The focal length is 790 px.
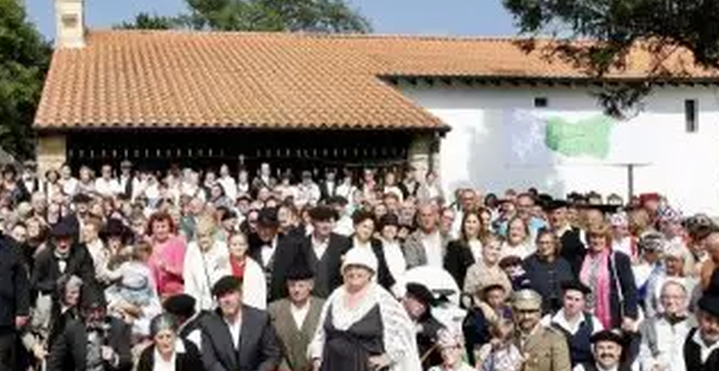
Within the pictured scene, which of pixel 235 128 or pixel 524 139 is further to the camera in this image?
pixel 524 139

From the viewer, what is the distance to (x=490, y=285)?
20.8 feet

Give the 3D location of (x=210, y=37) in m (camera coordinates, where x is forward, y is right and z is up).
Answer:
(23.51, -4.45, 4.35)

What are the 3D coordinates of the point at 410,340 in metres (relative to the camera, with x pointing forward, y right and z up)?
(5.46, 0.34, -1.06)

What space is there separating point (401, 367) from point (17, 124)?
105ft

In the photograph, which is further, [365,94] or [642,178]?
[642,178]

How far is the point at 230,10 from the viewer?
47223 mm

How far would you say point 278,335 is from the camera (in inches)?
223

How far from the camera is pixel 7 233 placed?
6.76m

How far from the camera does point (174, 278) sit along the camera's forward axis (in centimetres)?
667

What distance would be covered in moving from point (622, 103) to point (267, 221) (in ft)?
45.9

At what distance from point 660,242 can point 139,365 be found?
176 inches

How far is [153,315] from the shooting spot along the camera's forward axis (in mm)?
6221

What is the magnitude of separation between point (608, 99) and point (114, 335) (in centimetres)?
1362

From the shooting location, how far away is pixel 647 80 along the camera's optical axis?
18.0 m

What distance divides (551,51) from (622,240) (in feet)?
35.7

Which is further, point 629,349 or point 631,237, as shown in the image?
point 631,237

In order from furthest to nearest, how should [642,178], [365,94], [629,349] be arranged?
[642,178] > [365,94] > [629,349]

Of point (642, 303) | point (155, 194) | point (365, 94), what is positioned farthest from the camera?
point (365, 94)

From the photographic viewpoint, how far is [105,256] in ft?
21.7

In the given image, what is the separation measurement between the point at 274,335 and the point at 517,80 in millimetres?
16555

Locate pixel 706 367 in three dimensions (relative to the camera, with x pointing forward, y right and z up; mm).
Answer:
(5085, 2074, -1119)

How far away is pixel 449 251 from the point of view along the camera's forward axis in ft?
24.1
